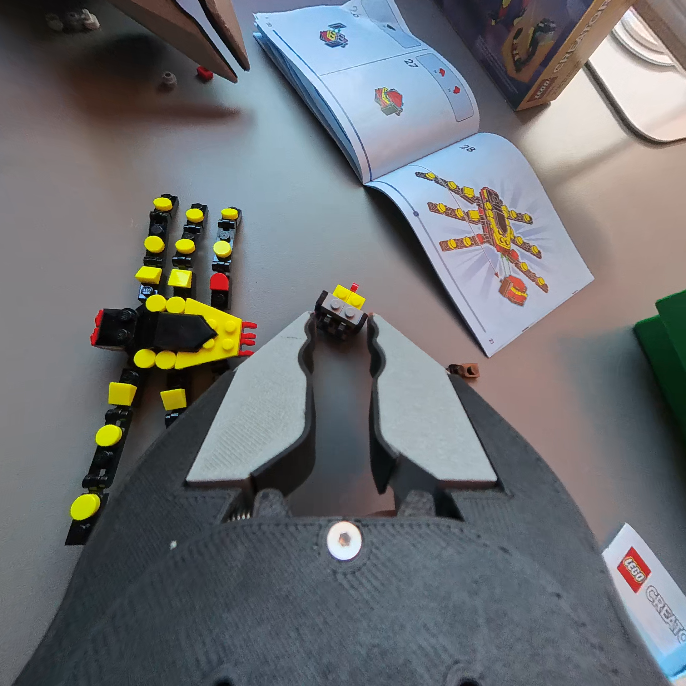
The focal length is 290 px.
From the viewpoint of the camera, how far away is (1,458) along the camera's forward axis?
119mm

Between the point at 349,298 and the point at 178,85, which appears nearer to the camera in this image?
the point at 349,298

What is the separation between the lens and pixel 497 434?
7.4cm

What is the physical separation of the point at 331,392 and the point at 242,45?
202 millimetres

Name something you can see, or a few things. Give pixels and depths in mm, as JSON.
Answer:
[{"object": "grey stud", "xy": [168, 79], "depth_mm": 172}, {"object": "open instruction booklet", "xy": [427, 167], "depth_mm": 181}, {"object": "grey table", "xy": [297, 167], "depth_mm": 177}, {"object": "spider model", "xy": [174, 334], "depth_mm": 120}]

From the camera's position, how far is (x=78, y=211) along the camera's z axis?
5.85 inches

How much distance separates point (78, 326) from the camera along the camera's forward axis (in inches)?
5.33

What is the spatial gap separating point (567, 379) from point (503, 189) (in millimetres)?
125

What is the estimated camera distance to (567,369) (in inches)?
6.81

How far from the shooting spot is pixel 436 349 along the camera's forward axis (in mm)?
162

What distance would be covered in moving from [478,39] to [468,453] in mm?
308

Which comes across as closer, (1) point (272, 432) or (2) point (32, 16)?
(1) point (272, 432)

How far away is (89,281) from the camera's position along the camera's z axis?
0.463ft

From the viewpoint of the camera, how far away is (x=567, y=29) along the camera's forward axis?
0.174 m

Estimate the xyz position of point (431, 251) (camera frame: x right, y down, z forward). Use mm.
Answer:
(51, -52, 165)

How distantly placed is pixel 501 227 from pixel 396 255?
7.0 centimetres

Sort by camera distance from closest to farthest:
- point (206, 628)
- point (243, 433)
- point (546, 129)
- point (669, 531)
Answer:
point (206, 628), point (243, 433), point (669, 531), point (546, 129)

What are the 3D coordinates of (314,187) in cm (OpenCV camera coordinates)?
(-1.8, -9.5, 17.6)
